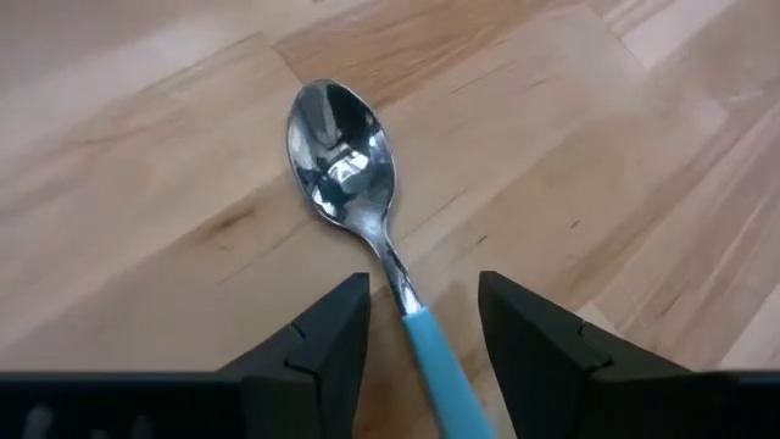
[request] What's the fingertip-to-target distance if the target is the spoon at column 365, row 232, in cm?
[reply] 2.5 cm
[request] What's the fingertip-to-target distance if the target is the blue handle at column 441, row 378, in cm?
[reply] 2.4 cm
